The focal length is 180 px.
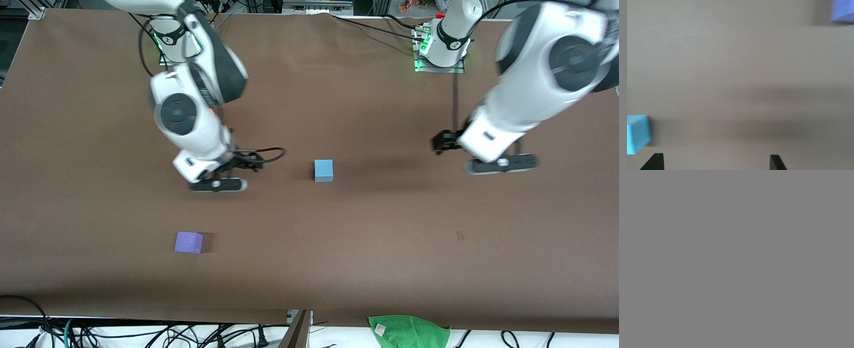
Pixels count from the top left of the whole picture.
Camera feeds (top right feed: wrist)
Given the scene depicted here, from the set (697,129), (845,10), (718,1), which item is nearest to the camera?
(845,10)

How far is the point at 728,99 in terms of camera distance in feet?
1.199

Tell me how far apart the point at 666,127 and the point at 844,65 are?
38.0cm

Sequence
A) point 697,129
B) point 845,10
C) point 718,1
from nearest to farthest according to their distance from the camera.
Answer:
point 845,10, point 718,1, point 697,129

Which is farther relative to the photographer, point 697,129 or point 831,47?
point 697,129

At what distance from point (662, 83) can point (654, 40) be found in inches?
3.42

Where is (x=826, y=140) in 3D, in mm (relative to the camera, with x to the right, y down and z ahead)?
(176, 115, 375)

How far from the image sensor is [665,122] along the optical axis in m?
0.374

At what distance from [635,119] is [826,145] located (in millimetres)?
394

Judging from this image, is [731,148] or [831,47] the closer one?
[831,47]

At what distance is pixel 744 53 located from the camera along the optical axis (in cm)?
35.2

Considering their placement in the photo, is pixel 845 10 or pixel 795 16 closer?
pixel 845 10

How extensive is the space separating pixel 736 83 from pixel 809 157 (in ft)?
0.721

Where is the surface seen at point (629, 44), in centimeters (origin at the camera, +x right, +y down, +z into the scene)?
(-22.4, -8.1, 35.2)

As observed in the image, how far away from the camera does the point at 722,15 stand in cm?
34.3

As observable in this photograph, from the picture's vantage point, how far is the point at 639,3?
1.117 ft

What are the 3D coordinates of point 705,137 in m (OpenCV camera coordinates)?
(-0.075, 0.112, 0.378)

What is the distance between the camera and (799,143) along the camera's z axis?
0.377m

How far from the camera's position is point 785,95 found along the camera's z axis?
1.190 feet

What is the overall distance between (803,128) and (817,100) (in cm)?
6.5

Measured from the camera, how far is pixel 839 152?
0.378m

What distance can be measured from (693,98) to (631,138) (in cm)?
13.7

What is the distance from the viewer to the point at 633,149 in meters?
0.323
